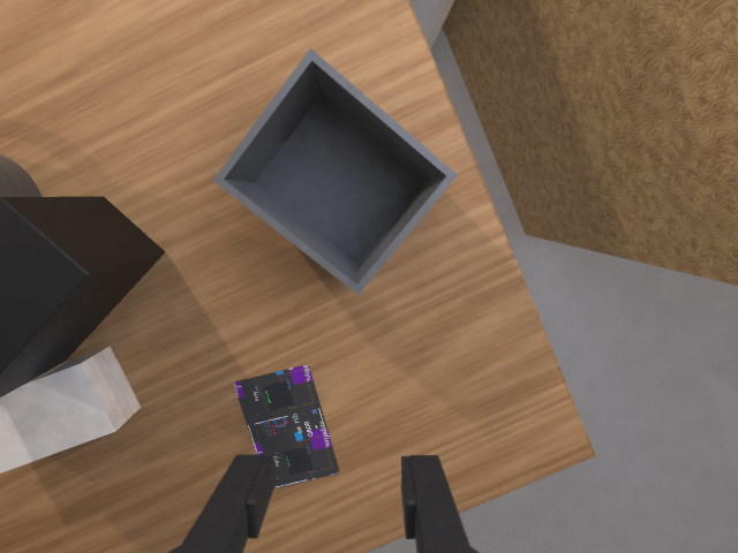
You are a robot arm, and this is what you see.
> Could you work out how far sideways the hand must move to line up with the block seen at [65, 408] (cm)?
left 18.0
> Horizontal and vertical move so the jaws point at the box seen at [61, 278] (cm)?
left 13.6, then up 3.7
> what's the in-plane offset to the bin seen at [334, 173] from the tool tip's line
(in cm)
left 1.4, then up 8.8
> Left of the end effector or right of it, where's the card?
left
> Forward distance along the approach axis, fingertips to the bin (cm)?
17.7
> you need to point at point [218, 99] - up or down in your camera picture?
up
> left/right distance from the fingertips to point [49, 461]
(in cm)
left 22.1
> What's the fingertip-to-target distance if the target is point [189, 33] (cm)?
26.7
